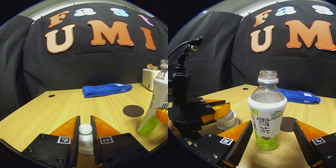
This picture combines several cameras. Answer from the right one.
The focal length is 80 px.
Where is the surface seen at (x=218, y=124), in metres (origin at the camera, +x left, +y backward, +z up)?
(0.124, -0.225, -0.149)

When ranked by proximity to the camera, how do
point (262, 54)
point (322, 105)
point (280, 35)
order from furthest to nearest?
point (262, 54), point (280, 35), point (322, 105)

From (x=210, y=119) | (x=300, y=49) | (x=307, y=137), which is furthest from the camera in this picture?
(x=300, y=49)

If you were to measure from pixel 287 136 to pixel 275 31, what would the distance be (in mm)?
750

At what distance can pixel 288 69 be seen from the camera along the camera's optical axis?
19.82 inches

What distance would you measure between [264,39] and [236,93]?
0.55 metres

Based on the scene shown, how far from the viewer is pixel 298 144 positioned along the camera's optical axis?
0.390 feet

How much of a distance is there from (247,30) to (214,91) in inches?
36.12

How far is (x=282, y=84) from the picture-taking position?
561mm

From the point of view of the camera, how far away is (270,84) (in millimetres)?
102

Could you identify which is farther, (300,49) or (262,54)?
(262,54)

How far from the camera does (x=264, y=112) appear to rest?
3.56 inches

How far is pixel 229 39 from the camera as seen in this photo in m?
0.86

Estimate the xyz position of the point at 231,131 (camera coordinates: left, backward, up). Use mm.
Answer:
(38, -101, -81)

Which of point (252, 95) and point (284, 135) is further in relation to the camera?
point (284, 135)

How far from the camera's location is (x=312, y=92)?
41.8cm

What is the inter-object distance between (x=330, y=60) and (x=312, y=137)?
499mm

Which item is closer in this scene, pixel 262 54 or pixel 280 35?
pixel 280 35

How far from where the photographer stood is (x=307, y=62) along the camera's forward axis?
0.39 metres

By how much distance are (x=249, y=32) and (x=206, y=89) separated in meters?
0.93

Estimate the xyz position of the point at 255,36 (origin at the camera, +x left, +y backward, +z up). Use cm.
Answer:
(0.4, -66.1, 53.6)

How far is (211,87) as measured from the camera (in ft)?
3.04

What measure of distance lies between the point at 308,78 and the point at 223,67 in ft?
2.84
